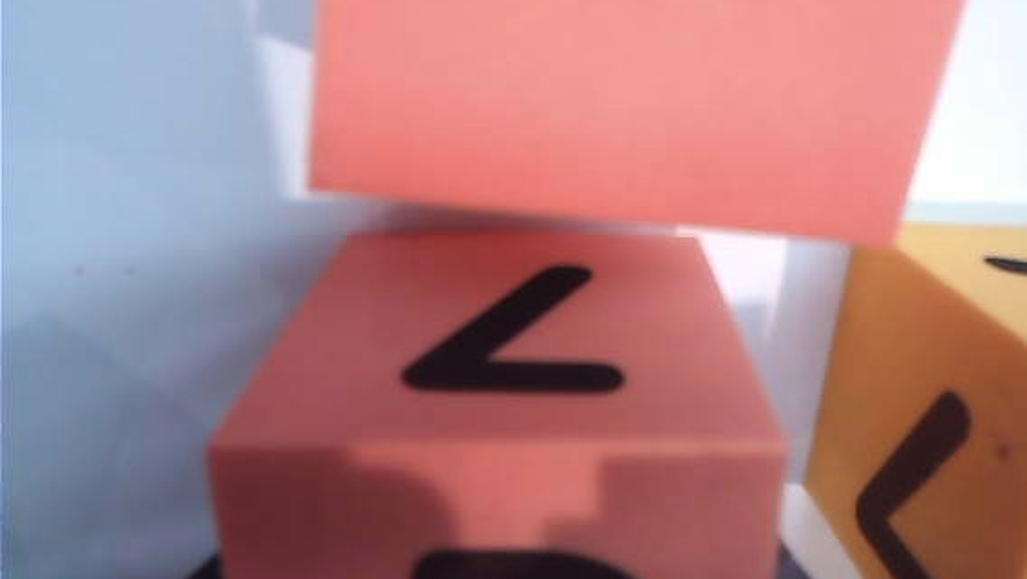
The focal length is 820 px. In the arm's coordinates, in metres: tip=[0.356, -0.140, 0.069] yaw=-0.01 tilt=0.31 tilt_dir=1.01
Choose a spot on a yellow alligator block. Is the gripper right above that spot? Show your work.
Yellow alligator block: pixel (982, 471)
Spot straight below the gripper: (499, 380)
Error right in the image: about 0.055 m
Error up in the image: about 0.006 m, ignoring height (the point only appears below the landing spot because of the viewpoint)
Image right, in the arm's axes = (cos(yaw), sin(yaw)) = (cos(-0.01), sin(-0.01)) = (1.000, -0.010)
Image up, in the arm's axes = (-sin(yaw), cos(yaw)) = (0.010, 1.000)
Move = error right * image right + error up * image up = 0.055 * (1.000, -0.010) + 0.006 * (0.010, 1.000) = (0.055, 0.005) m
Goal = tip + move = (0.356, -0.140) + (0.055, 0.005) = (0.411, -0.135) m
Length of the move = sqrt(0.055^2 + 0.005^2) = 0.055 m
Lined up (within 0.02 m)? 0.055 >= 0.02, so no
